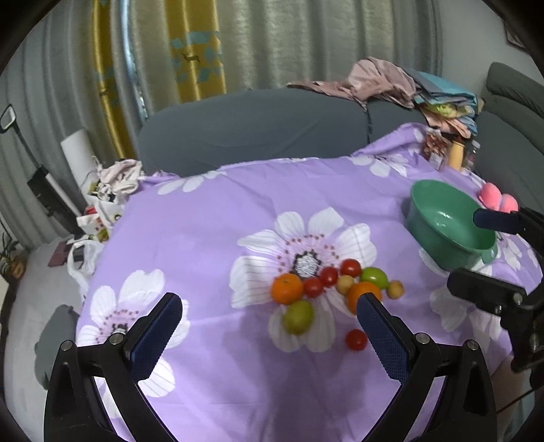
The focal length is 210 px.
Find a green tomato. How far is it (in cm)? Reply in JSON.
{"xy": [374, 275], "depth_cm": 25.6}
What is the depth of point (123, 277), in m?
0.305
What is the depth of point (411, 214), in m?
0.307
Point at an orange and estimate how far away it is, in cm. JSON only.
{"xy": [288, 287], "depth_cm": 25.3}
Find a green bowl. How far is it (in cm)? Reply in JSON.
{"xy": [439, 220], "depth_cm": 34.5}
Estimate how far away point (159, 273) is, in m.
0.312
